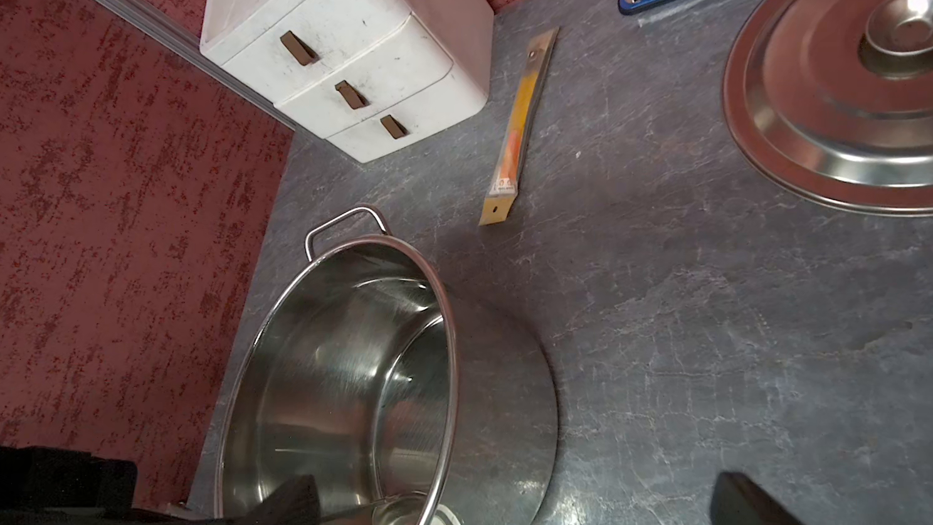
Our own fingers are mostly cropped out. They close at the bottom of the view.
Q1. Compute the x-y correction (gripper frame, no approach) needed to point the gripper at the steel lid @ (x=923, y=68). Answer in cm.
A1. right: 30.4 / up: 6.9

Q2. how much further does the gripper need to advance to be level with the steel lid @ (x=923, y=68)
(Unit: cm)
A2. 27.7

